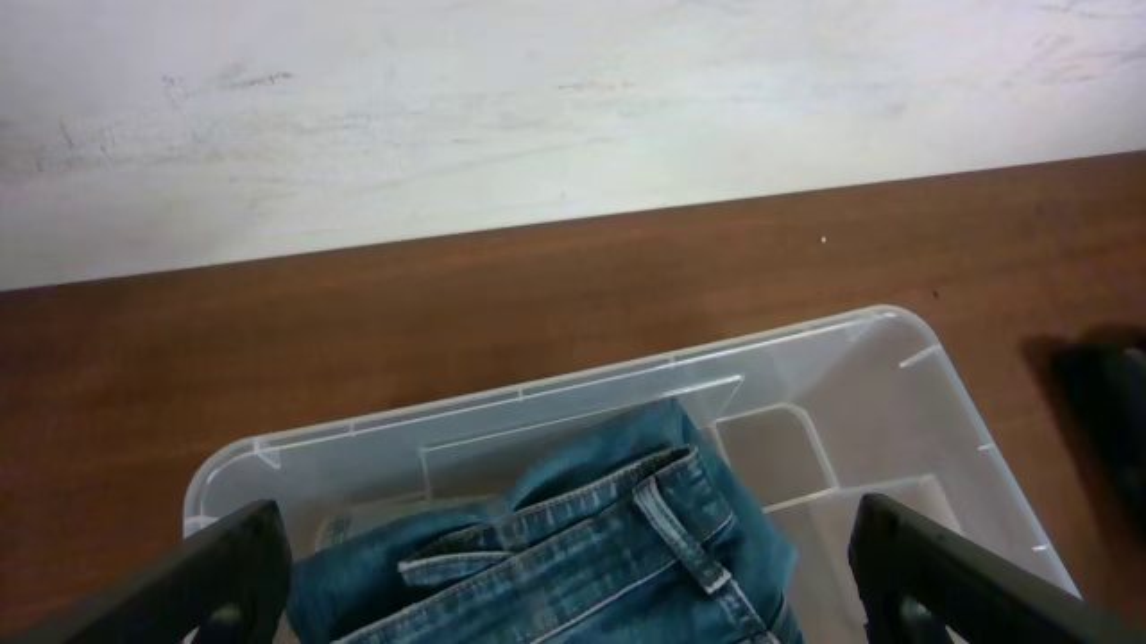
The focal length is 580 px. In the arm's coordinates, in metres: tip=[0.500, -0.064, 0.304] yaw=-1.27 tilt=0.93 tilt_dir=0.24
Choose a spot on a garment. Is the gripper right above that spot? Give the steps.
Garment: pixel (627, 551)
Where the gripper would land: (532, 587)
Offset right in the image ≈ 0.046 m
Offset up in the image ≈ 0.017 m
Image right, in the arm's axes = (cos(yaw), sin(yaw)) = (cos(-1.27), sin(-1.27)) = (0.296, -0.955)
Image up, in the arm's axes = (-sin(yaw), cos(yaw)) = (0.955, 0.296)
Move = offset right · image right + offset up · image up = 0.046 · (0.296, -0.955) + 0.017 · (0.955, 0.296) = (0.030, -0.039) m
New position = tip + move = (0.500, -0.064) + (0.030, -0.039) = (0.530, -0.103) m
Distance to move = √(0.030² + (-0.039)²) = 0.049 m
Lined up (within 0.02 m)? 0.049 ≥ 0.02, so no
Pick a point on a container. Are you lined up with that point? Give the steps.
Container: pixel (829, 405)
Where the gripper would land: (532, 587)
Offset right in the image ≈ 0.213 m
Offset up in the image ≈ 0.127 m
Image right, in the arm's axes = (cos(yaw), sin(yaw)) = (cos(-1.27), sin(-1.27)) = (0.296, -0.955)
Image up, in the arm's axes = (-sin(yaw), cos(yaw)) = (0.955, 0.296)
Move = offset right · image right + offset up · image up = 0.213 · (0.296, -0.955) + 0.127 · (0.955, 0.296) = (0.184, -0.166) m
New position = tip + move = (0.500, -0.064) + (0.184, -0.166) = (0.684, -0.230) m
Distance to move = √(0.184² + (-0.166)²) = 0.248 m
Lined up (within 0.02 m)? 0.248 ≥ 0.02, so no
